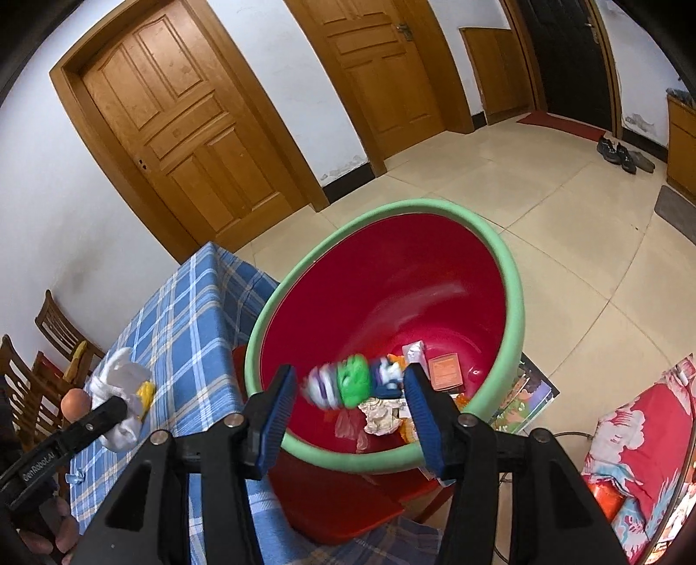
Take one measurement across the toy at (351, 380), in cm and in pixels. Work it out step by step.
Physical size ≈ 2.2 cm
Edge pixels: (347, 358), (357, 405)
Apparent size = √((357 − 347)² + (405 − 358)²) = 48 px
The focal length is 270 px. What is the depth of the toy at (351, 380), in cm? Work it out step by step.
Depth = focal length × physical size / apparent size = 270 × 2.2 / 48 = 12.4 cm
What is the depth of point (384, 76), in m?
1.354
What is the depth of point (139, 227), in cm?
114.3
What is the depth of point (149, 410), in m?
0.208
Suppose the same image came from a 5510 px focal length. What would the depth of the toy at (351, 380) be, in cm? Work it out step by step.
Depth = focal length × physical size / apparent size = 5510 × 2.2 / 48 = 252.5 cm
